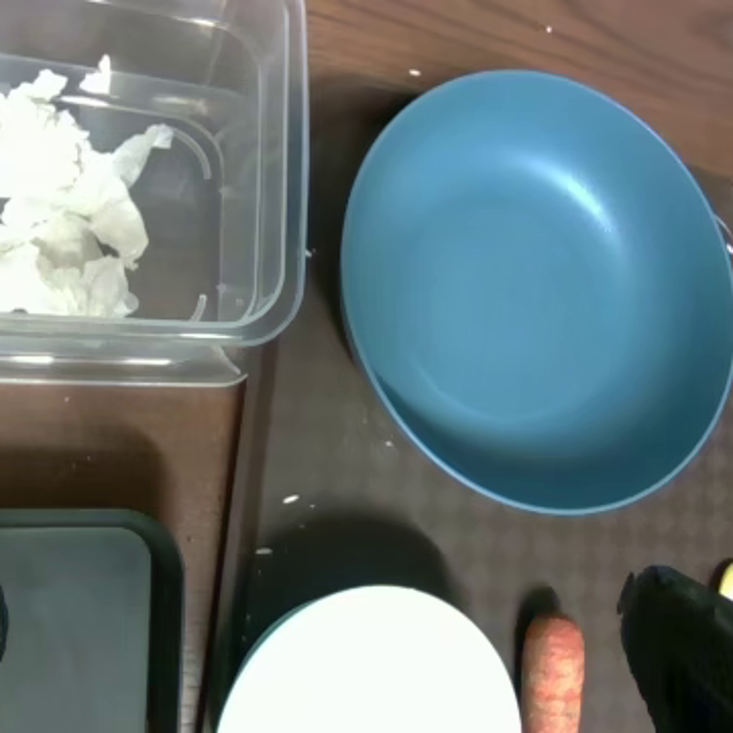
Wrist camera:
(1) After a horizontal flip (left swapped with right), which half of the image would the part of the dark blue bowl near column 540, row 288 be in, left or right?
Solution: Left
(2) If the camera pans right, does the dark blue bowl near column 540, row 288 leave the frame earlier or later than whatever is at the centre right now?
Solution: Later
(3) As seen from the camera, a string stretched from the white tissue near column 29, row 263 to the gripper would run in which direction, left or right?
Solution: Right
